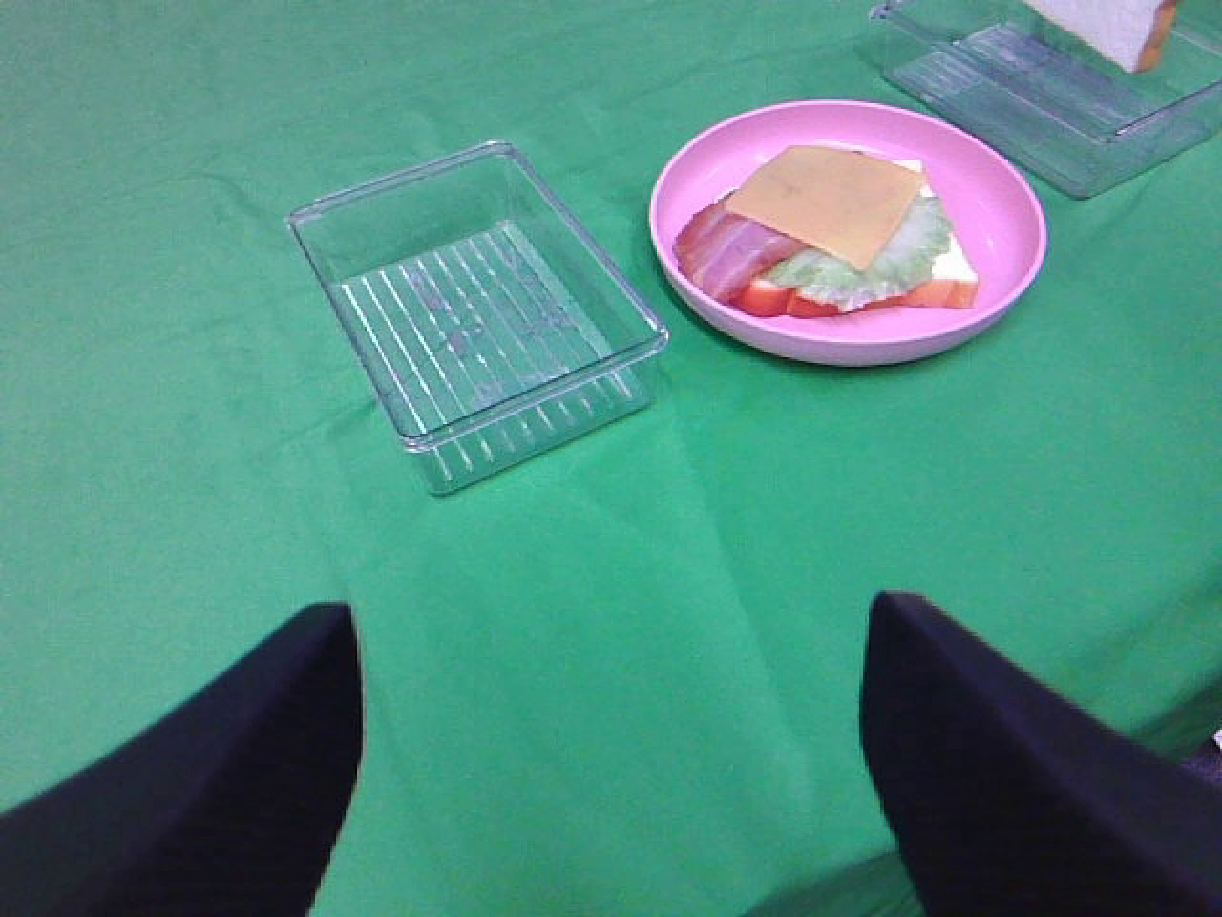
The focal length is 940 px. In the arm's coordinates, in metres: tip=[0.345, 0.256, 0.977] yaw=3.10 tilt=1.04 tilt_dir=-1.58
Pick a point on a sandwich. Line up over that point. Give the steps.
Sandwich: at (833, 230)
Where the gripper would land: below the picture
Error right in the picture ≈ 0.115 m
Error up in the picture ≈ 0.341 m
Picture right, in the arm's axes = (cos(yaw), sin(yaw)) = (cos(3.10), sin(3.10)) = (-0.999, 0.042)
Picture up, in the arm's axes = (-sin(yaw), cos(yaw)) = (-0.042, -0.999)
Move = error right × picture right + error up × picture up = 0.115 × (-0.999, 0.042) + 0.341 × (-0.042, -0.999) = (-0.129, -0.336) m
Target = tip + move = (0.345, 0.256) + (-0.129, -0.336) = (0.216, -0.080) m
Length of the move = √((-0.129)² + (-0.336)²) = 0.360 m
Lined up before moving (within 0.02 m)? 0.360 ≥ 0.02, so no
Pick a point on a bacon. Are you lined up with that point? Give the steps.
Bacon: at (722, 249)
Where the gripper would land: below the picture
Error right in the picture ≈ 0.056 m
Error up in the picture ≈ 0.335 m
Picture right, in the arm's axes = (cos(yaw), sin(yaw)) = (cos(3.10), sin(3.10)) = (-0.999, 0.042)
Picture up, in the arm's axes = (-sin(yaw), cos(yaw)) = (-0.042, -0.999)
Move = error right × picture right + error up × picture up = 0.056 × (-0.999, 0.042) + 0.335 × (-0.042, -0.999) = (-0.070, -0.332) m
Target = tip + move = (0.345, 0.256) + (-0.070, -0.332) = (0.275, -0.076) m
Length of the move = √((-0.070)² + (-0.332)²) = 0.339 m
Lined up (within 0.02 m)? 0.339 ≥ 0.02, so no
